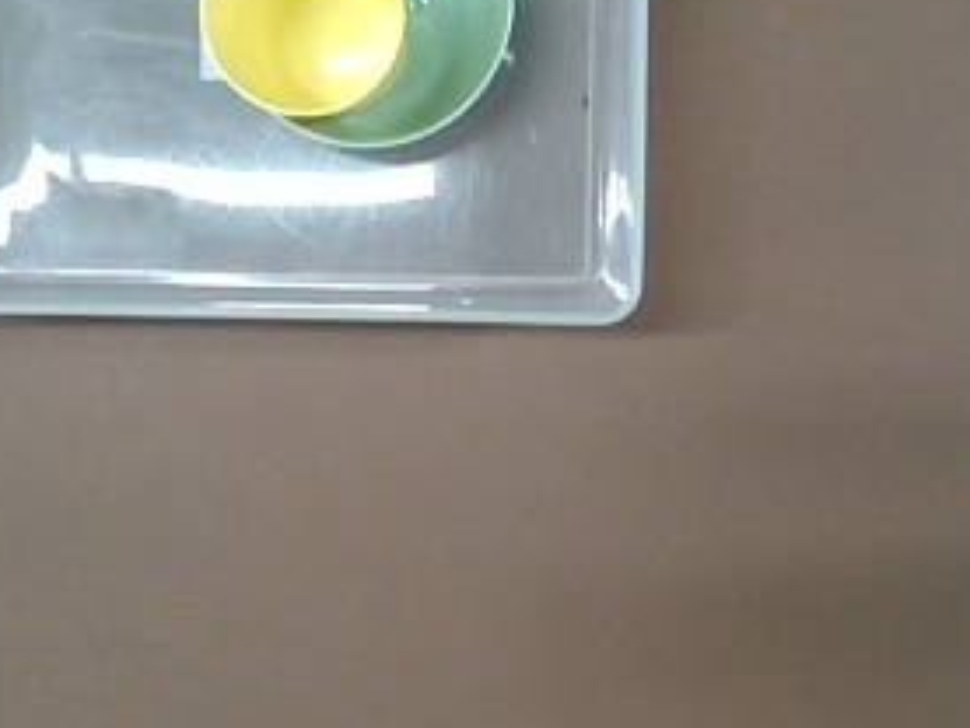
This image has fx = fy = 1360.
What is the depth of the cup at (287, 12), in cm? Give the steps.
Physical size ≈ 7.6 cm
Edges: (201, 12), (404, 12)
Size in the image = 404 - 201 = 203 px
Distance = focal length * physical size / size in the image = 1360 * 7.6 / 203 = 50.9 cm
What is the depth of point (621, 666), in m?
0.614
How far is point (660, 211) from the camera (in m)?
0.597
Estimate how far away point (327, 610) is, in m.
0.608
